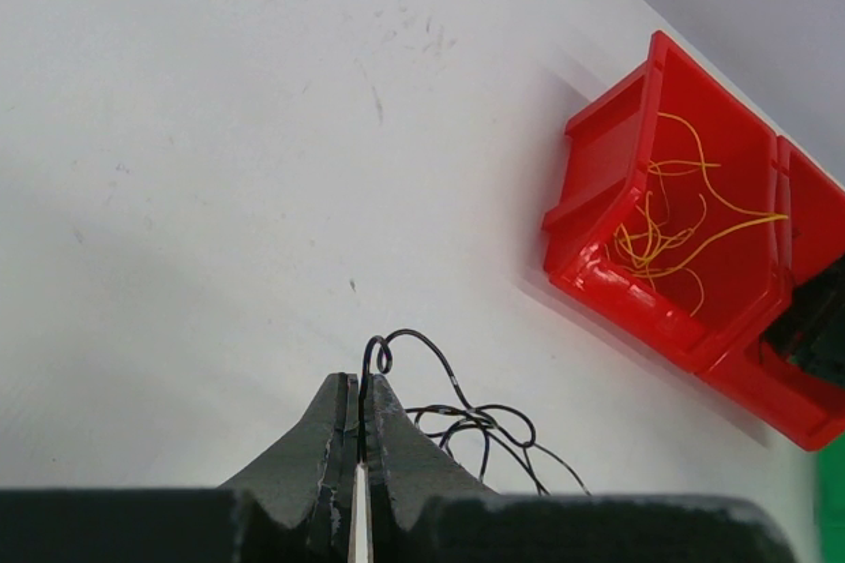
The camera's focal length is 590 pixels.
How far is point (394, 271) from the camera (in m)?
0.32
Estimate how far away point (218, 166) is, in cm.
29.4
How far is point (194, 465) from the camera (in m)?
0.25
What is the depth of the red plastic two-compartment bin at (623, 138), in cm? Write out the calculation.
Physical span ≈ 18.1 cm
Edge pixels: (569, 123), (780, 311)
Span in the image = √((780 - 569)² + (311 - 123)²) = 283 px
Distance from the camera = focal length · physical span / span in the image = 590 · 18.1 / 283 = 37.7 cm
